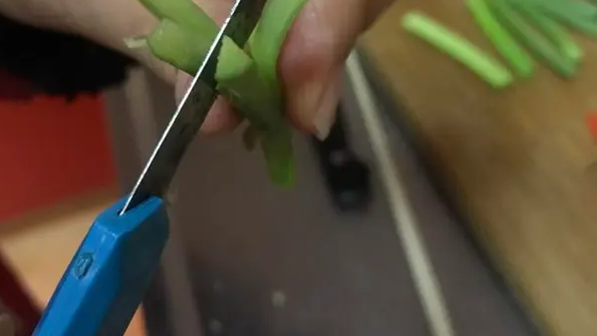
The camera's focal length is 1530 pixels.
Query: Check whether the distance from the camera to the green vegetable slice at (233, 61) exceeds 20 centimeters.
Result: yes
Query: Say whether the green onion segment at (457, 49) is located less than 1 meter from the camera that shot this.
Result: yes
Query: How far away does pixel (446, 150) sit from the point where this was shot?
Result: ~51.1 centimeters
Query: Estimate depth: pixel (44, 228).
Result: ~89.9 centimeters
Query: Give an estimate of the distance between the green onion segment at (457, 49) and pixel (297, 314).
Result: ~11.6 centimeters
